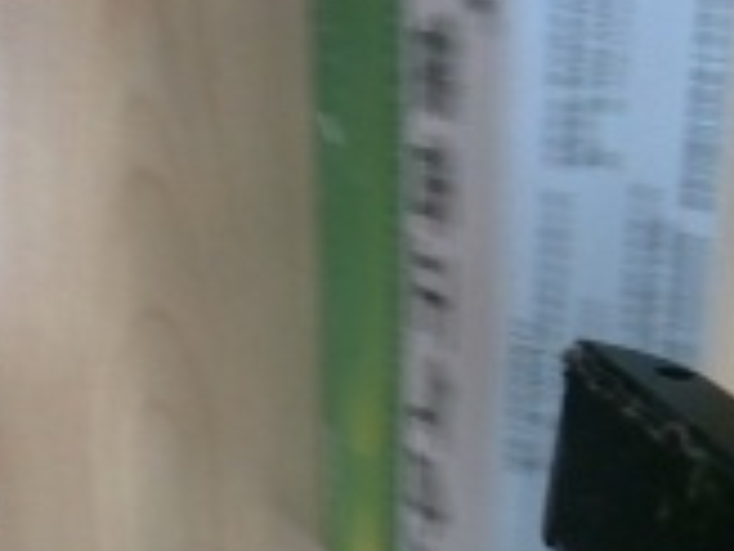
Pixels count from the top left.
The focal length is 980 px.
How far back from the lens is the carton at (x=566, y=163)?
The carton at (x=566, y=163) has a depth from the camera of 13.2 centimetres.
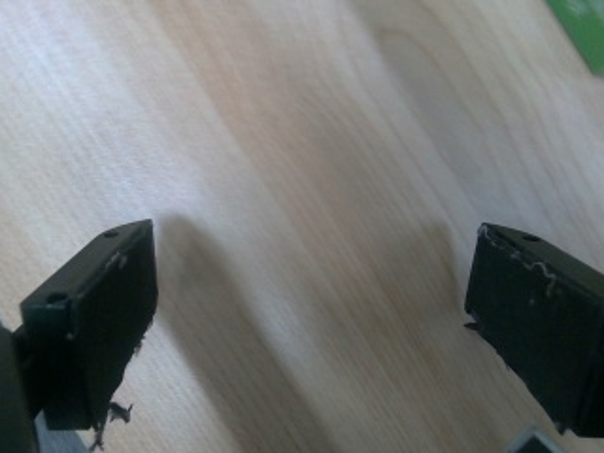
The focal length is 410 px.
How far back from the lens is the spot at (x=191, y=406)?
The spot at (x=191, y=406) has a depth from the camera of 10.9 centimetres.
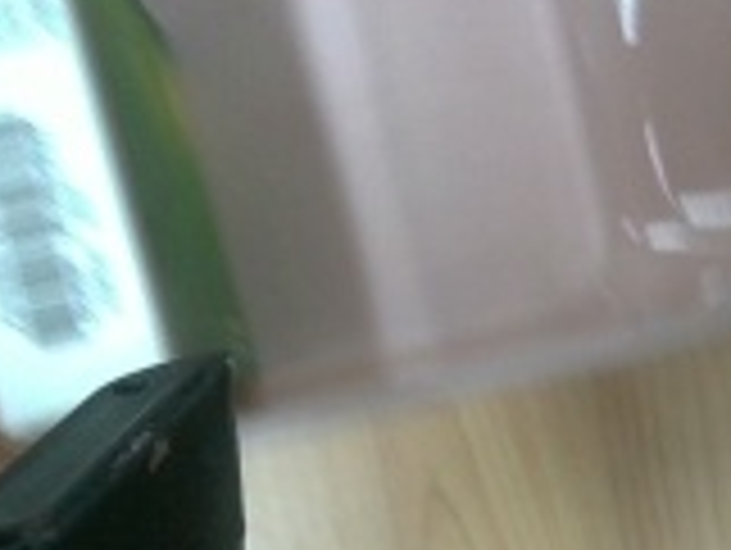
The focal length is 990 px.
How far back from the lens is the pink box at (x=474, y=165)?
The pink box at (x=474, y=165) has a depth from the camera of 25.3 centimetres.
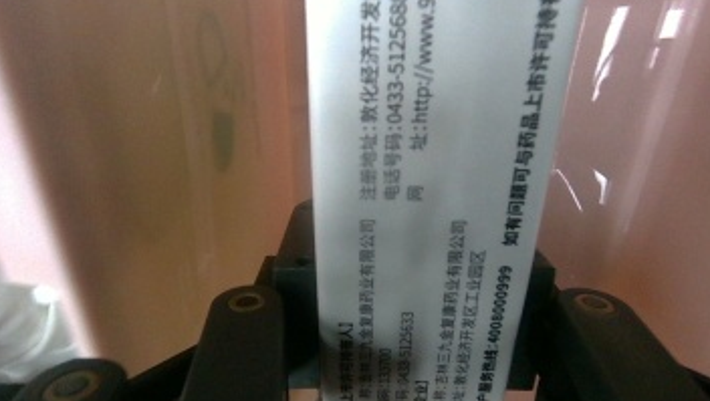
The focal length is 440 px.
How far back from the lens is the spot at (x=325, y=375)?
The spot at (x=325, y=375) has a depth from the camera of 7.9 centimetres.
